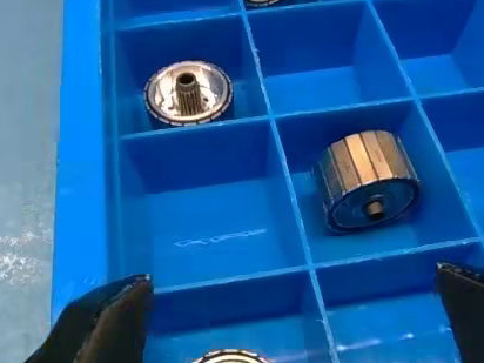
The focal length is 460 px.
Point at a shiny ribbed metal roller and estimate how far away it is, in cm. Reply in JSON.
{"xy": [367, 179], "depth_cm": 14.8}
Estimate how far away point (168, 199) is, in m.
0.17
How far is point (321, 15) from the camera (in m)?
0.19
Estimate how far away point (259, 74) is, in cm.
16.4
